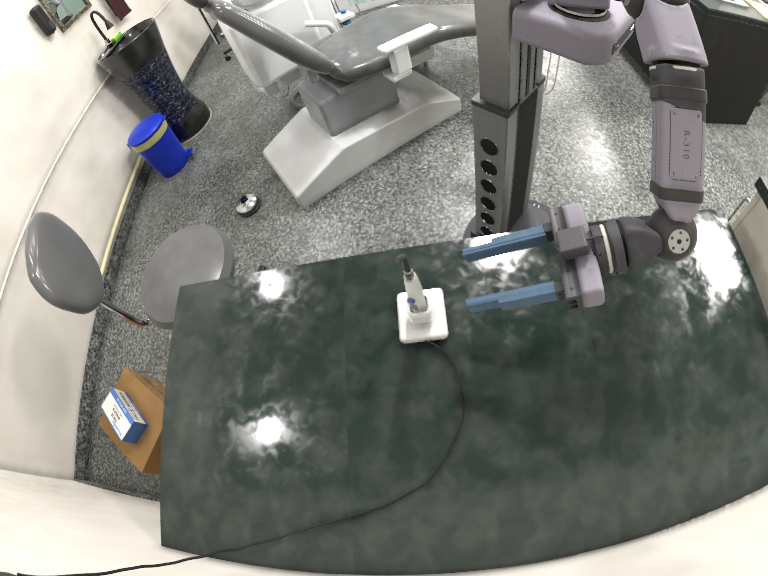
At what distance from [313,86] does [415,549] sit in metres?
1.783

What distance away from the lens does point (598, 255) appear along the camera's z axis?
41.2 centimetres

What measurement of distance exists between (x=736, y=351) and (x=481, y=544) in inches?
22.30

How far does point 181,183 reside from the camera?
2.172m

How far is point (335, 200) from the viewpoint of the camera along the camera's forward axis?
1816 millimetres

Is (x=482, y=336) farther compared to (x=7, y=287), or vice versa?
(x=7, y=287)

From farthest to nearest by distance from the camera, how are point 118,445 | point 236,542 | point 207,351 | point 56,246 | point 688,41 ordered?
point 118,445 > point 56,246 > point 207,351 > point 236,542 > point 688,41

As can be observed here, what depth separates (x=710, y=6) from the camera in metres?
0.976

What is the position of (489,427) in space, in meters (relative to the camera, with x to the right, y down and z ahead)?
(0.163, 0.216, 0.561)

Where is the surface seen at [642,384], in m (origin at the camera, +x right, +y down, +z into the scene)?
(0.425, 0.159, 0.529)

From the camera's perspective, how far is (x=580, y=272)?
0.418m

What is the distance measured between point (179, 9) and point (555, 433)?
13.270ft

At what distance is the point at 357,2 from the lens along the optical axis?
1.702 metres

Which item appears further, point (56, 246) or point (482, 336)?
point (56, 246)

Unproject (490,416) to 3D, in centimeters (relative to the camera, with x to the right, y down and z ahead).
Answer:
(16.6, 20.0, 56.8)

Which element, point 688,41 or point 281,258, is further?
point 281,258

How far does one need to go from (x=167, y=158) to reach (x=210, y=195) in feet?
1.537

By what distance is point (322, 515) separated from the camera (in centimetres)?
54.8

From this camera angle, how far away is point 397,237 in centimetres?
165.3

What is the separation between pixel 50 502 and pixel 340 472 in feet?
3.053

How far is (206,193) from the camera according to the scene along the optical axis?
2.063m

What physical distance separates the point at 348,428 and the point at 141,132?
226.0cm

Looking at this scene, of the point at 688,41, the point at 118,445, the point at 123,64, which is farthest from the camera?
the point at 123,64
